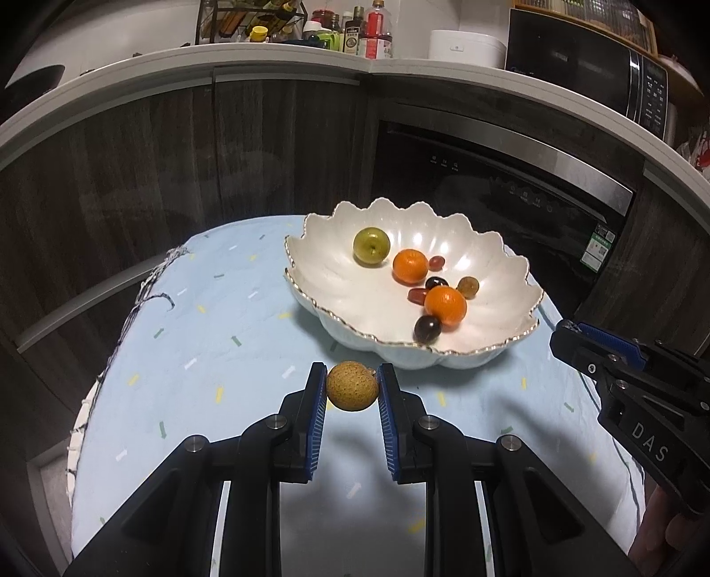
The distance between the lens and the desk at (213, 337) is 25 cm.
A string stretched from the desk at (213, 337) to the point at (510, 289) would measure 34 cm.
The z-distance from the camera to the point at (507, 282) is 30 cm.
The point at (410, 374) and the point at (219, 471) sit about 20 cm from each other.
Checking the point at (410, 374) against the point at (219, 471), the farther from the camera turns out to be the point at (410, 374).
